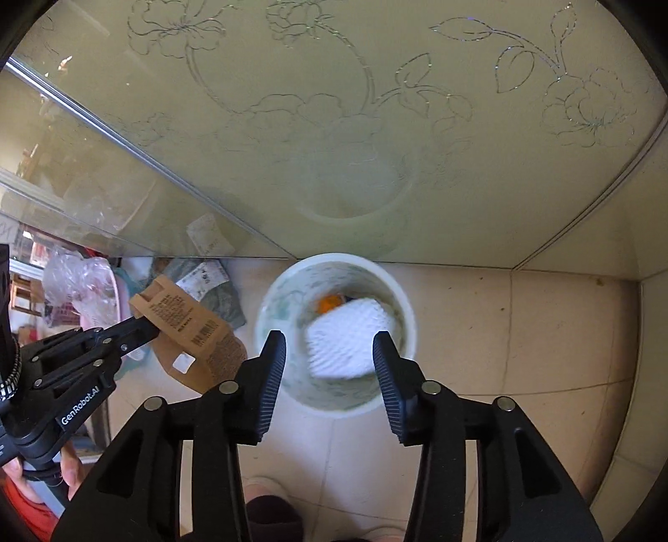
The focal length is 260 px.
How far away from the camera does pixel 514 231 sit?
0.515 ft

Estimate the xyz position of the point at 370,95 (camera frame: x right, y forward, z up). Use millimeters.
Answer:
(16, 78, 68)

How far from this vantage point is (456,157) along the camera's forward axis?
102mm

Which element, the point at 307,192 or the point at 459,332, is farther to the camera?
the point at 459,332

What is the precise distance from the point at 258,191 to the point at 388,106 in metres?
0.110

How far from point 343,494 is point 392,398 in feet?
1.574

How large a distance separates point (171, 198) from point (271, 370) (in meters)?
0.180

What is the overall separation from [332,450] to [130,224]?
486mm

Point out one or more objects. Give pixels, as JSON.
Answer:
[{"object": "brown cardboard tag", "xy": [185, 323]}, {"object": "white foam fruit net", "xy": [349, 340]}, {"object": "white label", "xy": [208, 279]}, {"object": "white trash bucket", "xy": [401, 300]}]

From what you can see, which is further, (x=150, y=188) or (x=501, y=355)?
(x=501, y=355)

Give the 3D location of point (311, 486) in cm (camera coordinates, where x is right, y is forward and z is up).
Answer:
(-3.1, 38.4, -41.7)

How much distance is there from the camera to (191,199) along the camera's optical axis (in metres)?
0.185

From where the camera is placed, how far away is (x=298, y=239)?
25.6 centimetres

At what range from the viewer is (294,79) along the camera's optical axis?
0.073 metres

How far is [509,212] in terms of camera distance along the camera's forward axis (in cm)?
13.5

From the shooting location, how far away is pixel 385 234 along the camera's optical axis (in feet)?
0.702

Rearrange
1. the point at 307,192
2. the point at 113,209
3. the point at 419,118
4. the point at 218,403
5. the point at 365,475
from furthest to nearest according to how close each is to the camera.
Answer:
the point at 365,475 > the point at 113,209 > the point at 307,192 > the point at 419,118 > the point at 218,403

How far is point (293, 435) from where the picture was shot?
418 mm
